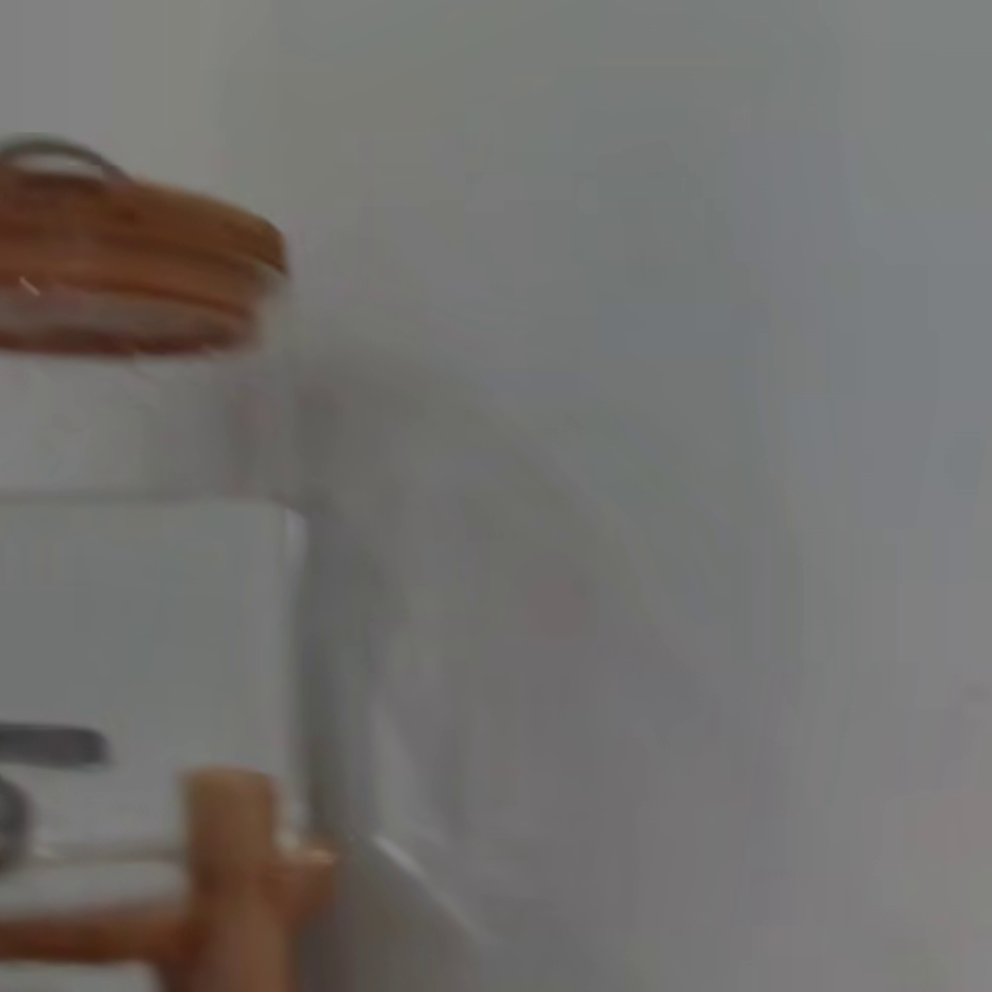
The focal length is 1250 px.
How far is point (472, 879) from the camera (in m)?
0.51
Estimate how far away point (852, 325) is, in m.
0.43
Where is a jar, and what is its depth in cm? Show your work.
Position in the image: (108, 300)
Edge pixels: (112, 164), (112, 492)
Apparent size = 492 - 164 = 328 px
Real size ≈ 10.4 cm
Depth = focal length · real size / apparent size = 1250 · 10.4 / 328 = 39.6 cm
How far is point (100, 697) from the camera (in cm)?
39.4
